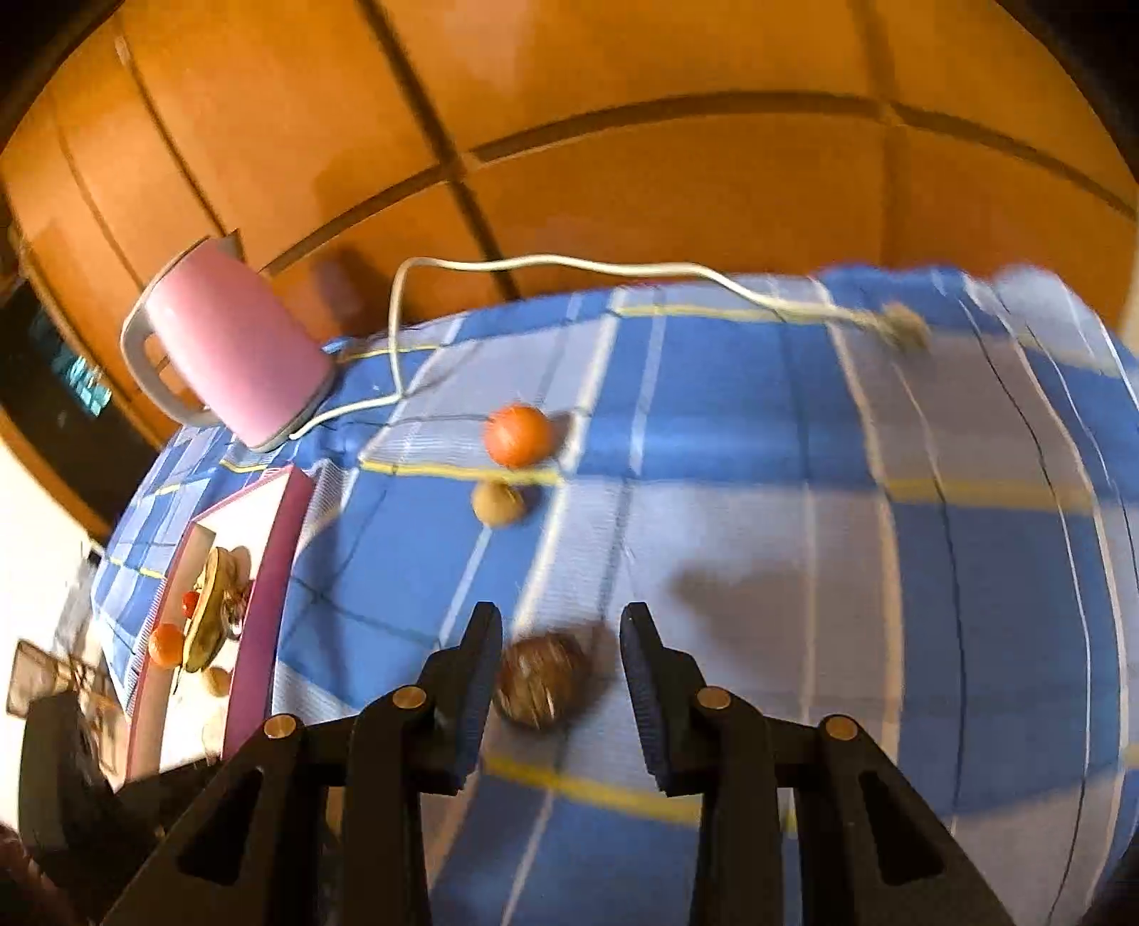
Suppose the small orange fruit seen at (x=520, y=435) and the pink kettle swapped positions. From the camera's view, which side of the small orange fruit seen at (x=520, y=435) would the pink kettle sit on, left or right?
right
Consider two claims. First: the pink kettle is farther from the lens than the small tan round fruit seen at (x=496, y=503). Second: the small tan round fruit seen at (x=496, y=503) is farther from the lens than the pink kettle. Which one is correct, the second claim or the first claim?
the first claim
Suppose a radar at the camera lens pinged once. Would the echo off the pink kettle arrive after the echo off the small tan round fruit seen at (x=496, y=503)?
yes
